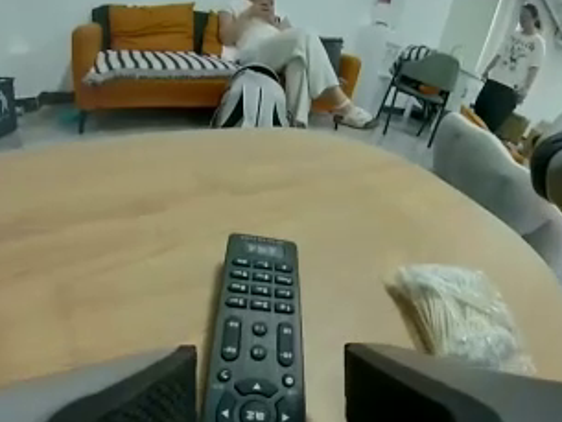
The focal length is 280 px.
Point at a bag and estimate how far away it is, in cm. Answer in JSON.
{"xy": [255, 96], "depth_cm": 118.8}
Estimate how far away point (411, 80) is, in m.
1.963
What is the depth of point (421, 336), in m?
0.161
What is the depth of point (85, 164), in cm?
25.3
